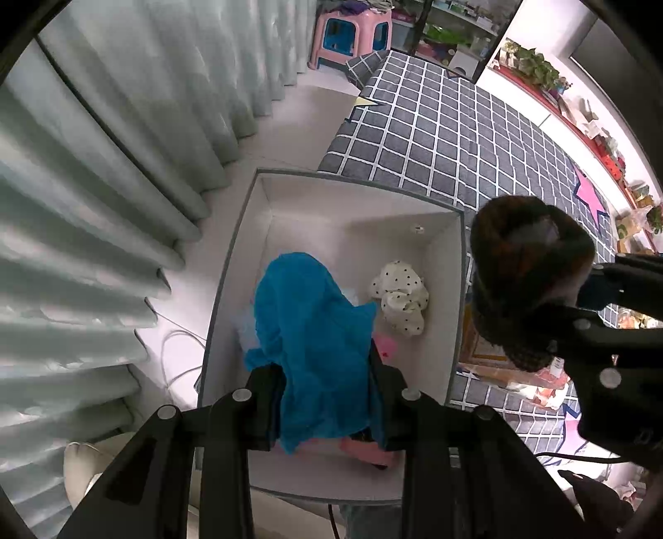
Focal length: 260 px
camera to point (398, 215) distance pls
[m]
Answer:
0.256m
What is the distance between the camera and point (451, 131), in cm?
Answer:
35.7cm
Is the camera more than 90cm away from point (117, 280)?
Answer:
nope
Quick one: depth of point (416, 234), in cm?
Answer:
28.2cm
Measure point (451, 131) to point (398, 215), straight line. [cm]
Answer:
27.1cm
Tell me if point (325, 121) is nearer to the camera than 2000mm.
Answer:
yep
